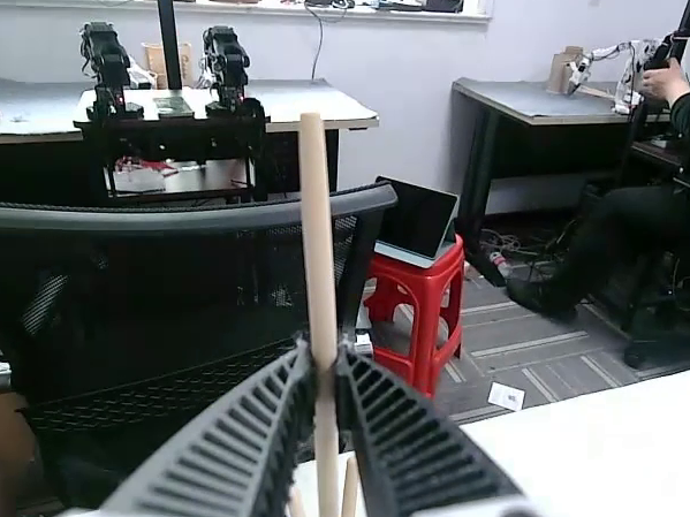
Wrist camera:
(1) From where this photo was taken, how far away is the surface at (x=384, y=175)?
Solution: Roughly 7.2 feet.
(2) Determine whether the surface at (x=17, y=134) is located at a distance greater than 6 feet from the camera. Write 1 for yes and 0 for no.
Solution: 0
(3) Need depth of the surface at (x=676, y=299) from the camera.
Solution: Roughly 6.1 feet.
(4) At what distance from the camera does the surface at (x=245, y=46) appear?
Solution: Roughly 5.7 feet.
(5) In this image, which is closer: the surface at (x=107, y=45) or the surface at (x=520, y=67)?
Solution: The surface at (x=107, y=45).
